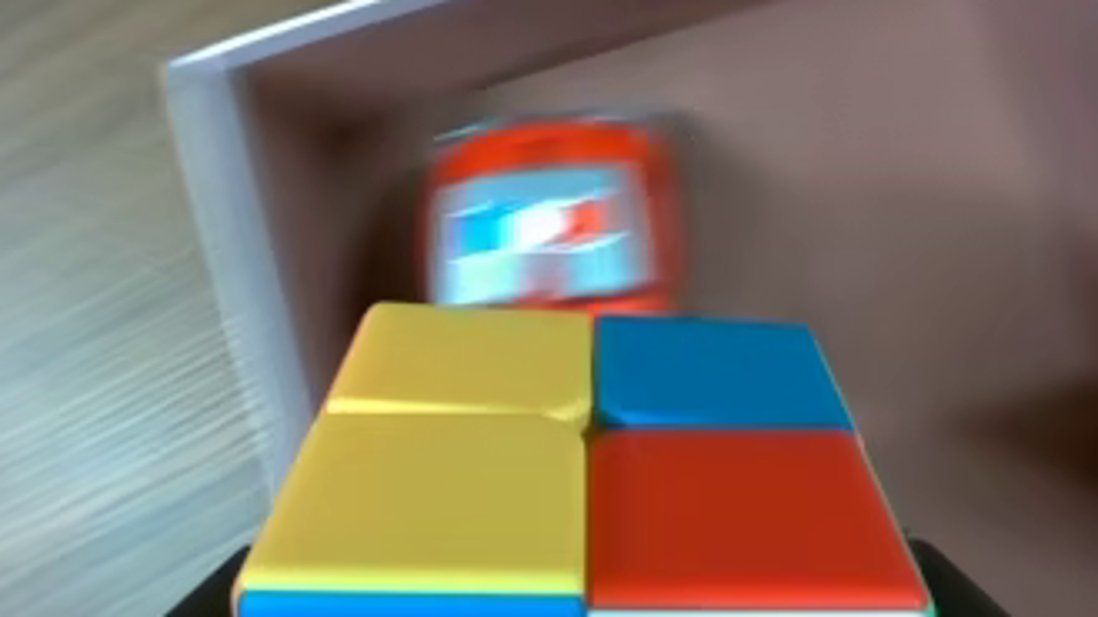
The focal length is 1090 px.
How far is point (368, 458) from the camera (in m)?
0.089
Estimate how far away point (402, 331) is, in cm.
11.0
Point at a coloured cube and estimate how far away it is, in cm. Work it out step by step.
Position in the image: (709, 375)
Endpoints: (599, 373), (829, 373)
Span in pixels = 829 − 599 = 230 px
Physical span ≈ 2.4 cm
Depth = focal length × physical span / span in pixels = 1090 × 2.4 / 230 = 11.4 cm
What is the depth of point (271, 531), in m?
0.080
